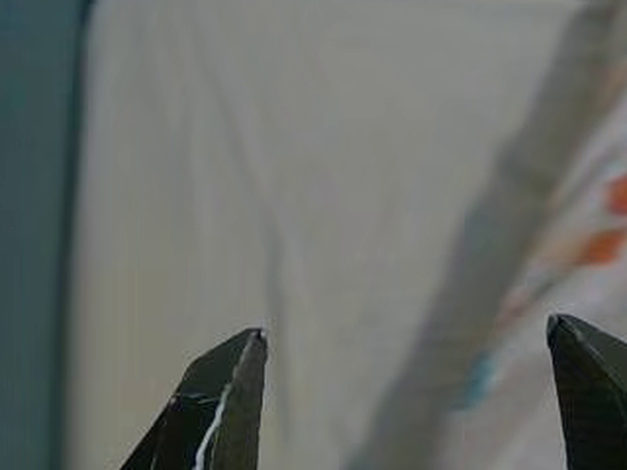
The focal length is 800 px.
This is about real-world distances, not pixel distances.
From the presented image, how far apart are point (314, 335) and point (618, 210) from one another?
188 millimetres

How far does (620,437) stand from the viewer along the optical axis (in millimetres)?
84

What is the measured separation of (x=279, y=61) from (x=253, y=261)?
220 mm

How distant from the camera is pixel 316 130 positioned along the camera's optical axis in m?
0.607

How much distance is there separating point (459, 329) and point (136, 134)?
28.3 cm

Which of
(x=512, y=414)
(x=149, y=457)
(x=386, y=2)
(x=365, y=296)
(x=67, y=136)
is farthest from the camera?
(x=386, y=2)

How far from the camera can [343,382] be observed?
0.453 m

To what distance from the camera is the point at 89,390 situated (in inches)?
17.72

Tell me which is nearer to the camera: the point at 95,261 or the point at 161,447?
the point at 161,447

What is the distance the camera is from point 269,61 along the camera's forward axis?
667mm

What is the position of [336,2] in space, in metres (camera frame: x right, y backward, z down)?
(0.021, -0.734, -0.215)

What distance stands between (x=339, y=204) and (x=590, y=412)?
1.515 ft

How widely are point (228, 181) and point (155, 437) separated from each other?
0.489 meters

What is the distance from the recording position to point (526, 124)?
60.9 centimetres

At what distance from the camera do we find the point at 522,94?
0.637m

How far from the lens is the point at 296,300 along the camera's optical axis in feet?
1.632

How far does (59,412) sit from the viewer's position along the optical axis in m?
0.438

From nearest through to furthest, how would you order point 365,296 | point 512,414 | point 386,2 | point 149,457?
point 149,457
point 512,414
point 365,296
point 386,2

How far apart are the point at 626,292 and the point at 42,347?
294mm

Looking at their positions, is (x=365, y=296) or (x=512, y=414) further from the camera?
(x=365, y=296)

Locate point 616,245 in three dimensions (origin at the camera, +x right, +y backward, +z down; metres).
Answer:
(0.148, -0.381, 0.005)

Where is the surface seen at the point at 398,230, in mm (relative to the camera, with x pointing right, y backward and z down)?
(58, -537, -3)

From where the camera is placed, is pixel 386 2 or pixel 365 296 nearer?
pixel 365 296
